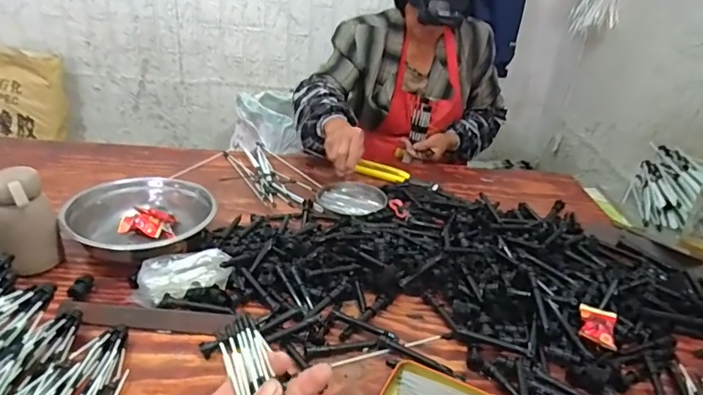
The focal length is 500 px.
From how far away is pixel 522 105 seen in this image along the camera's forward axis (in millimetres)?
2194

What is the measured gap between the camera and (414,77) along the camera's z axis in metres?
1.401

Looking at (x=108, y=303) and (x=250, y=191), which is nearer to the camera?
(x=108, y=303)

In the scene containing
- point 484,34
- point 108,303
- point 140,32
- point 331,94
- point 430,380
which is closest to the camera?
point 430,380

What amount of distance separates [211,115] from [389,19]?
101.7cm

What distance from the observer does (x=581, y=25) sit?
167.0 centimetres

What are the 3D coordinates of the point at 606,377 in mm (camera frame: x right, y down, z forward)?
(307, 216, 596)

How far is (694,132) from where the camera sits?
1.235m

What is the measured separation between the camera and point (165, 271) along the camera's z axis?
69.4 centimetres

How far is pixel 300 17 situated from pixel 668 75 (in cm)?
127.0

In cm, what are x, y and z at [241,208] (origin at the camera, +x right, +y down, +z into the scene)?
(-21.3, 2.1, 96.0)

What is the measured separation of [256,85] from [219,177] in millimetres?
1097

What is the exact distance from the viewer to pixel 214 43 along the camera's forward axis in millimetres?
1980

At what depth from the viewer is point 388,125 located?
1417 mm

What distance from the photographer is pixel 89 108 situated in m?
2.090

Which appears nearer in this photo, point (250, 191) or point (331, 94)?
point (250, 191)

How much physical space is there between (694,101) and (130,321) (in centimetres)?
135.2

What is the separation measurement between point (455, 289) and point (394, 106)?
0.786 meters

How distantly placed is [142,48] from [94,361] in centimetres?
171.8

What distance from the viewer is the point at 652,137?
1.370 metres

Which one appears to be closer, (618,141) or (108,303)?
(108,303)

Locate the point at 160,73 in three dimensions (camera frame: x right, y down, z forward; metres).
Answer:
(-0.783, -0.511, 2.033)

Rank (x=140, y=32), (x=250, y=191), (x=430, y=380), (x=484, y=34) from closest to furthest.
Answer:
1. (x=430, y=380)
2. (x=250, y=191)
3. (x=484, y=34)
4. (x=140, y=32)
